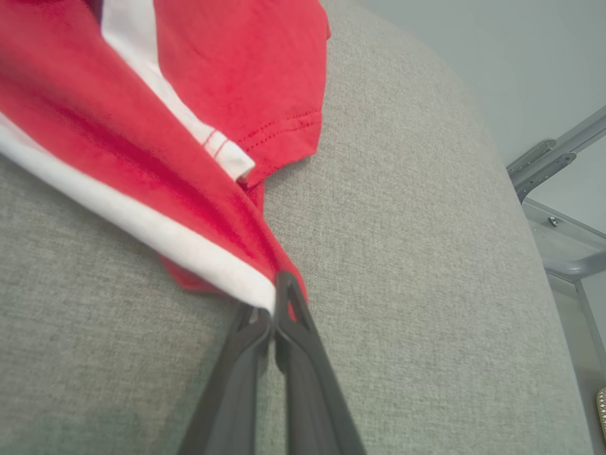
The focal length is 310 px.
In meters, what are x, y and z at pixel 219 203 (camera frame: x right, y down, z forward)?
(-0.027, -0.007, 0.098)

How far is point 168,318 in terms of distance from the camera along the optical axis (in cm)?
9.1

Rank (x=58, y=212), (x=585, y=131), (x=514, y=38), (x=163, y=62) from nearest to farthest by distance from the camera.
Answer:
(x=58, y=212)
(x=163, y=62)
(x=514, y=38)
(x=585, y=131)

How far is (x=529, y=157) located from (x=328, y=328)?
3.038ft

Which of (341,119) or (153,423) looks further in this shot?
(341,119)

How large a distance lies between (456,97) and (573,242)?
1.083 m

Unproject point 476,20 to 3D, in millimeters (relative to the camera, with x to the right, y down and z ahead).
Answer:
(309, -370, 614)

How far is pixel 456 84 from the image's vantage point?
0.311m

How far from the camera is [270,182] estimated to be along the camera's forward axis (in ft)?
0.441

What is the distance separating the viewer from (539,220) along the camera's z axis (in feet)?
3.403

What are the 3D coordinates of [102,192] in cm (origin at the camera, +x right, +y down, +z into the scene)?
(-5.9, -1.1, 8.8)

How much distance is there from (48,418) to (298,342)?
0.068 m

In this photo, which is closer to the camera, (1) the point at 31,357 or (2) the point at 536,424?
(1) the point at 31,357

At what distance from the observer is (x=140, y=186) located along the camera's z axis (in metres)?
0.092

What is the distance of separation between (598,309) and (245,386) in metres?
0.984

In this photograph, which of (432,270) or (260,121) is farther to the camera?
(432,270)

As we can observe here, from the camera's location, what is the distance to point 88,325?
0.081 meters

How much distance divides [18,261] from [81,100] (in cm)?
5.0

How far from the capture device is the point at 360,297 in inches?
5.05

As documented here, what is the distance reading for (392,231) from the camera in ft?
0.512

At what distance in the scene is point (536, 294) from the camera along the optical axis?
0.627 feet

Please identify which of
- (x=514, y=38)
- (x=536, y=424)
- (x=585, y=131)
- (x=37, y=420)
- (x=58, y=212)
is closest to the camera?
(x=37, y=420)
